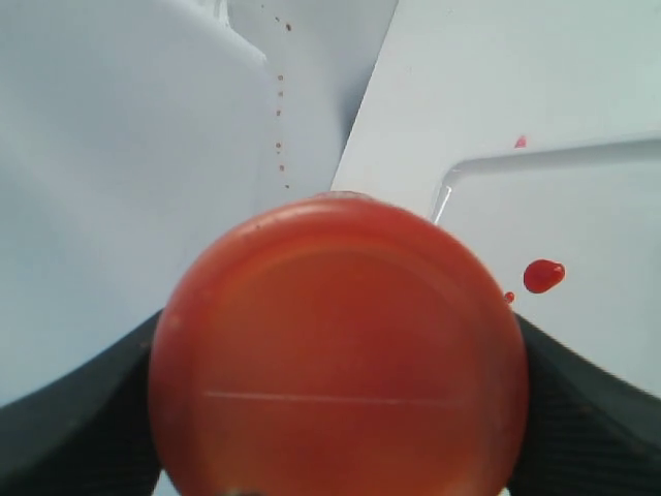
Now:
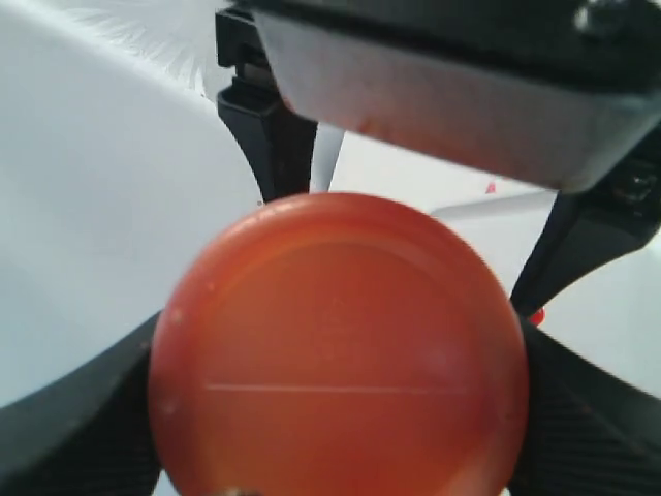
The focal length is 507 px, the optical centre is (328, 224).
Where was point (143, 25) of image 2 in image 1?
out of view
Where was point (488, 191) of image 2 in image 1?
[517, 145]
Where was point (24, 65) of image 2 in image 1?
out of view
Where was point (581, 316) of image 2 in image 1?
[603, 278]
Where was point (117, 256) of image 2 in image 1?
[132, 187]
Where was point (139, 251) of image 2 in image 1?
[155, 184]
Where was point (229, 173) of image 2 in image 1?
[249, 111]
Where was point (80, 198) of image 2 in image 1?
[97, 125]
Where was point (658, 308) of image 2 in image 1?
out of view
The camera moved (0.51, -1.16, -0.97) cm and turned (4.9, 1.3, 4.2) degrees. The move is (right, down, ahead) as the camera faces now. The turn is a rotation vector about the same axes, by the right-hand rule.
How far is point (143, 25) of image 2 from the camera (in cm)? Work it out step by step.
In image 1: out of view, so can't triangulate
Depth by eye ≈ 56.9 cm
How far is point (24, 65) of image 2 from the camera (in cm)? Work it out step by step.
In image 1: out of view, so can't triangulate
Depth by eye ≈ 49.7 cm
